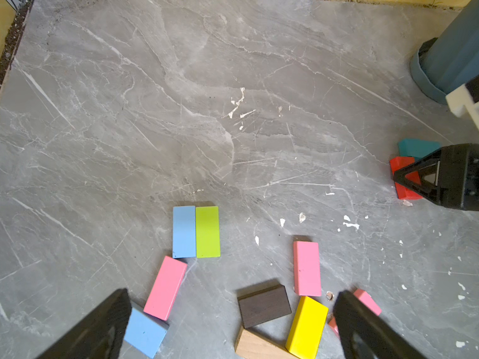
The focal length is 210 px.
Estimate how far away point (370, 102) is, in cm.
37.0
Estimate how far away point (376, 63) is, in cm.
39.8
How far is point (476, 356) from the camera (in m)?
0.265
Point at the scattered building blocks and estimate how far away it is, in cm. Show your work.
Pixel: (306, 268)
Edge pixels: (294, 269), (320, 268)
Apparent size = √((320 − 294)² + (269 − 268)²) = 26 px
Actual size ≈ 3.3 cm
Depth = focal length × actual size / apparent size = 210 × 3.3 / 26 = 26.7 cm
